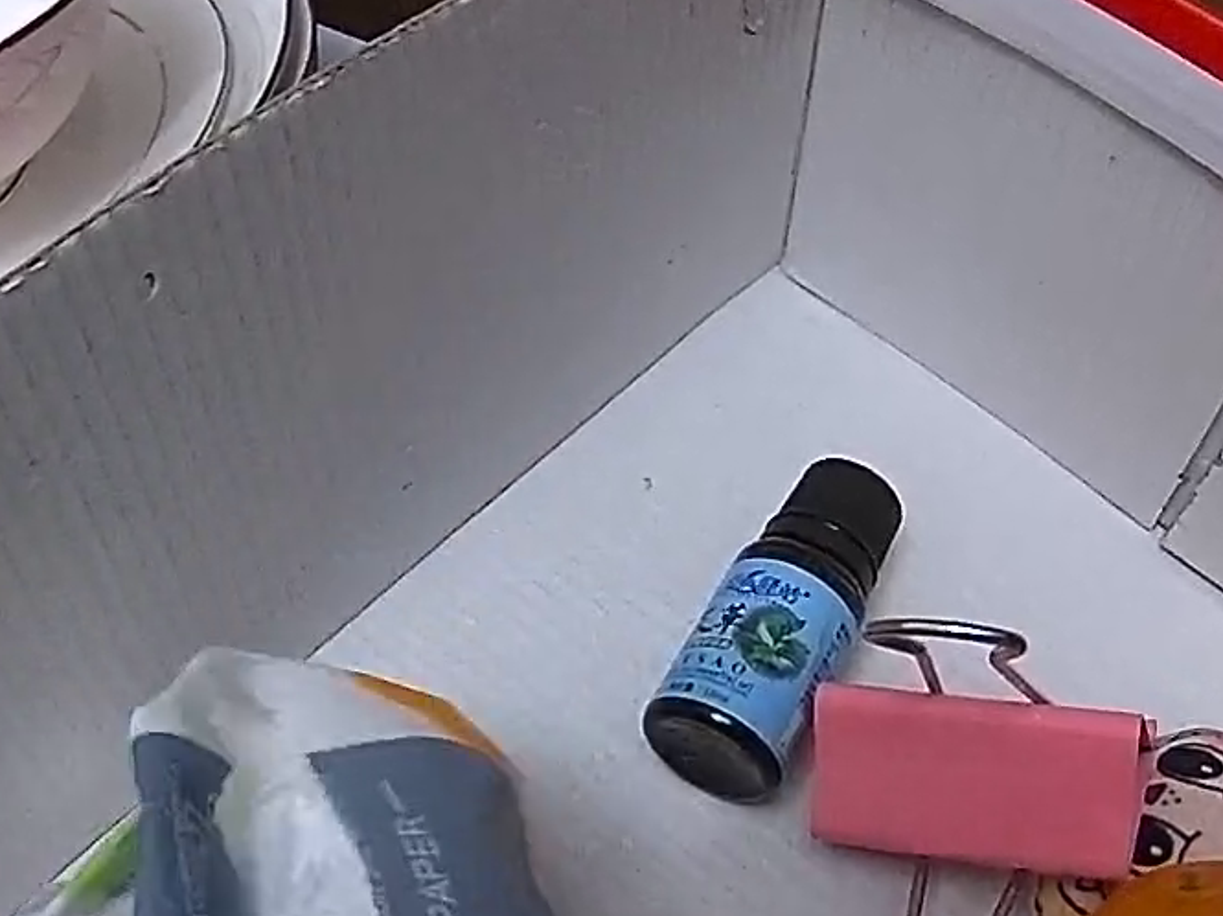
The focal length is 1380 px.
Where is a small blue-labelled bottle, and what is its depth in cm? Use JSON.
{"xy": [773, 631], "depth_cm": 21.3}
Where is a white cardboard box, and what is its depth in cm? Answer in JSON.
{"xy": [835, 149], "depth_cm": 24.9}
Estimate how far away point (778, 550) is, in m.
0.223
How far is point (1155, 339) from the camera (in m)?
0.219
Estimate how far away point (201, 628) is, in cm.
21.2
